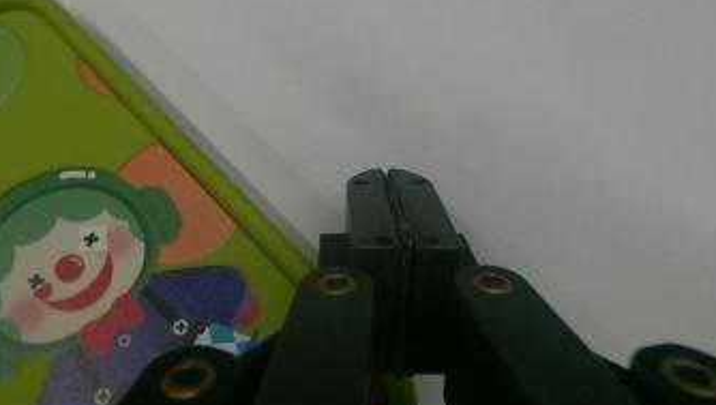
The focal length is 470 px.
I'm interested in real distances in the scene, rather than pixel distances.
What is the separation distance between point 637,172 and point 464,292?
8.9 centimetres

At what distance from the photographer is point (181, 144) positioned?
4.44 inches

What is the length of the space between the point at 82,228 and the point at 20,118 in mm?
35

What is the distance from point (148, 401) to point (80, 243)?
69 mm

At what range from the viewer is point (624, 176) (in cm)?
12.8

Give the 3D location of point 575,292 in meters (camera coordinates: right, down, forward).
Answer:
(0.053, 0.022, 0.115)

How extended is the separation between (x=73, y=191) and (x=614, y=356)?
133 mm

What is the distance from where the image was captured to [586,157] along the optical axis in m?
0.13

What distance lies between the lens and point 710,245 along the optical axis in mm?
123

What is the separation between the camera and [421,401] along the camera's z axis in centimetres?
8.8

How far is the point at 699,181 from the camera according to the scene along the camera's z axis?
129 mm

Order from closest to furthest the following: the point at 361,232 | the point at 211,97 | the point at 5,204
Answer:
1. the point at 361,232
2. the point at 5,204
3. the point at 211,97

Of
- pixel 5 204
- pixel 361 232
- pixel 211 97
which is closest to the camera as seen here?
pixel 361 232

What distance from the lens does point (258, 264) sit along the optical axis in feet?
0.34

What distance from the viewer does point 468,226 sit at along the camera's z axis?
0.392ft

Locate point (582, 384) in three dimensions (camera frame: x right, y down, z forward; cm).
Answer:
(2.4, 2.0, 5.2)

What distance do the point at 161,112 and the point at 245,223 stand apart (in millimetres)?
37

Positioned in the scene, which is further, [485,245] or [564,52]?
[564,52]

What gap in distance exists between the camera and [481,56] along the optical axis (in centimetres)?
13.9

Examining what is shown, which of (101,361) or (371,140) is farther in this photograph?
(371,140)

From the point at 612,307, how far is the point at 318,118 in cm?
8.8

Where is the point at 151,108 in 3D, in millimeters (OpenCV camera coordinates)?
(-52, -24, 115)

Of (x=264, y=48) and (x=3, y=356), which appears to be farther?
(x=264, y=48)
